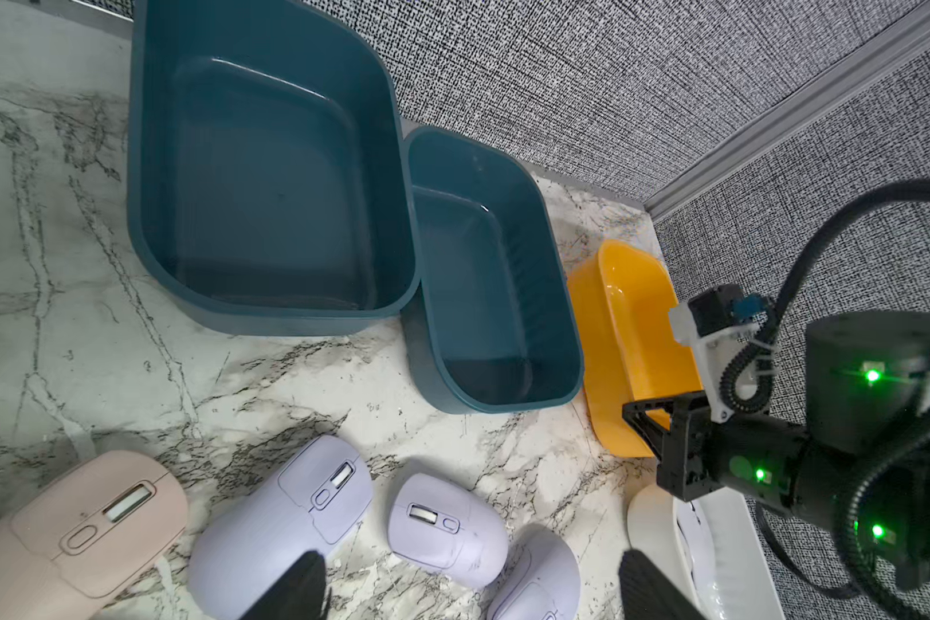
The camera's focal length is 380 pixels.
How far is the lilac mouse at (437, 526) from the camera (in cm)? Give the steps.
Actual size ≈ 9.4 cm
Endpoints: (392, 508), (507, 554)
Size in pixels = sqrt((507 - 392)^2 + (554 - 508)^2) = 124 px
Depth = focal length * actual size / size in pixels = 380 * 9.4 / 124 = 28.8 cm
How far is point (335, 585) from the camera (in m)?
0.25
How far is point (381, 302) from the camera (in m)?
0.30
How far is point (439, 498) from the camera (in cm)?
27.6
